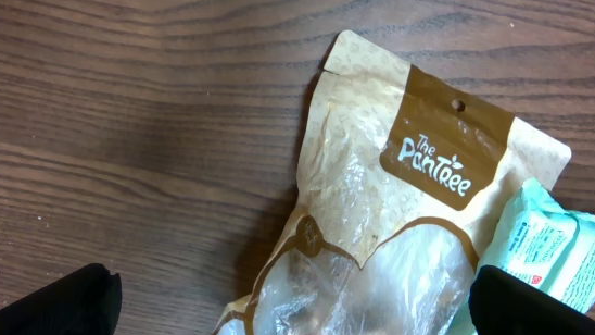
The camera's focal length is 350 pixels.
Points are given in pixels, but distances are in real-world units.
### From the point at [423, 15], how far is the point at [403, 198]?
About 10.2 centimeters

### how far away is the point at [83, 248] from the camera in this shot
About 21.5 centimeters

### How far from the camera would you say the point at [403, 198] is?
About 18.4 centimeters

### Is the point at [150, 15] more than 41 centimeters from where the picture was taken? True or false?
False

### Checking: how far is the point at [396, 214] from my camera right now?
About 18.5 centimeters

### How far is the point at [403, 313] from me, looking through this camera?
About 20.1 centimeters

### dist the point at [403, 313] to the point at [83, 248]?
About 19.7 centimeters

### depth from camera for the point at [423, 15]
About 19.6 centimeters

